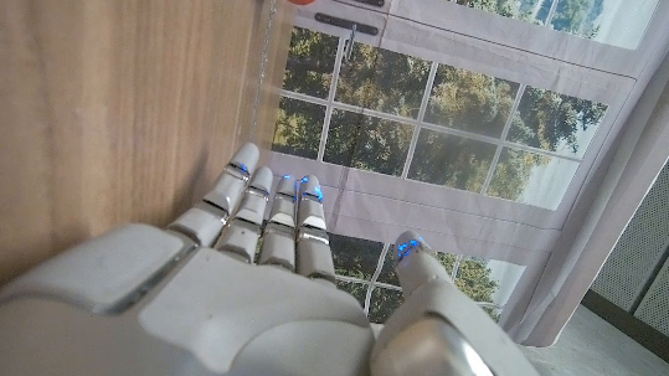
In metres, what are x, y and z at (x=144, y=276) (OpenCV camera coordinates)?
(-0.043, 0.019, 0.060)

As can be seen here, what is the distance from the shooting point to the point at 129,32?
0.287 ft

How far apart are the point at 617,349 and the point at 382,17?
1346 mm

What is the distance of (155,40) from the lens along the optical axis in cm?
10.2

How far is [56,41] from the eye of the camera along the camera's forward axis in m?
0.063

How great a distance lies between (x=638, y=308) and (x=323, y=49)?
1549mm

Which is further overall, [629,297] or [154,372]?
[629,297]

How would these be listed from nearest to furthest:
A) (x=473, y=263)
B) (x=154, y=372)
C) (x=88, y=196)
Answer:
(x=154, y=372)
(x=88, y=196)
(x=473, y=263)

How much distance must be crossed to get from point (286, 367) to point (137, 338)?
0.029m

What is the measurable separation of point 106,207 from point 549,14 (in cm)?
77.2

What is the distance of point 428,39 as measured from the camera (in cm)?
57.8

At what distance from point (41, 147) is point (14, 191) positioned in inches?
0.44

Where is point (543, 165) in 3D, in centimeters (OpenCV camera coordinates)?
(47.8, -4.6, 67.2)

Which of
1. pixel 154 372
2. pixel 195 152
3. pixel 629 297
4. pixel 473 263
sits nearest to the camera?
pixel 154 372

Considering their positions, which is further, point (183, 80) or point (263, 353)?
point (183, 80)

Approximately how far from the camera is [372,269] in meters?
0.703

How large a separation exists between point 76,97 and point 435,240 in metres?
0.714

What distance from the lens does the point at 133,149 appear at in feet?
0.331

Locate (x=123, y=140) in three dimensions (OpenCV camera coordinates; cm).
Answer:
(-7.5, -1.5, 9.4)

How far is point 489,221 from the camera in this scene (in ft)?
2.292

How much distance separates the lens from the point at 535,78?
617mm

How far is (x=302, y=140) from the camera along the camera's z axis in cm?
60.0
